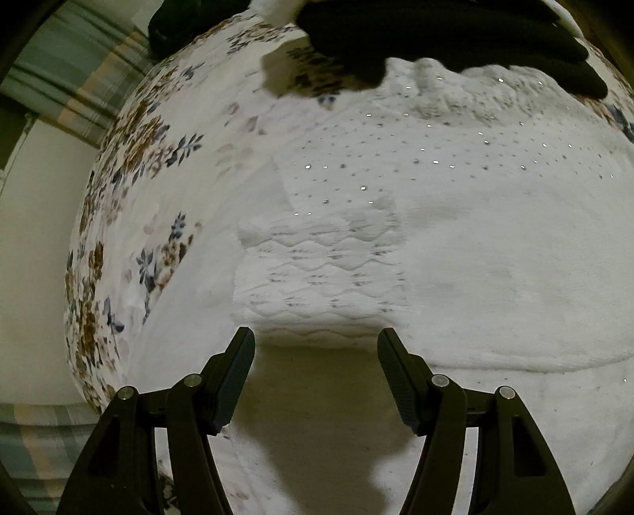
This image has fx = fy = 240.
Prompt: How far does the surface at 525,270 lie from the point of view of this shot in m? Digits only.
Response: 0.120

